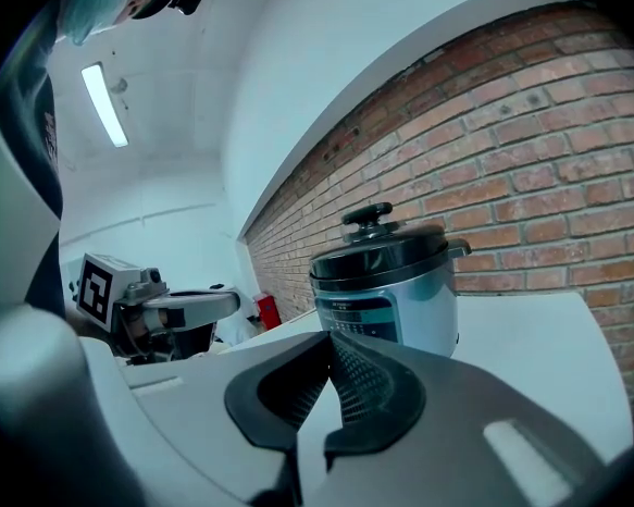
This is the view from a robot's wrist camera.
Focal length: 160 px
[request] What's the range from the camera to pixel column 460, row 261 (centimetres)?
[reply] 36.0
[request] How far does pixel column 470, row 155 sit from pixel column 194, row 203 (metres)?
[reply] 3.281
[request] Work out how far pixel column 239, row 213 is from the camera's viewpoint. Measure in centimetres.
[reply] 183.5
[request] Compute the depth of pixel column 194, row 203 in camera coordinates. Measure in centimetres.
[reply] 237.9
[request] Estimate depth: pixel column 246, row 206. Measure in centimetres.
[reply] 148.2
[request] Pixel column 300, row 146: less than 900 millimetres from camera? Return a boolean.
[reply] true
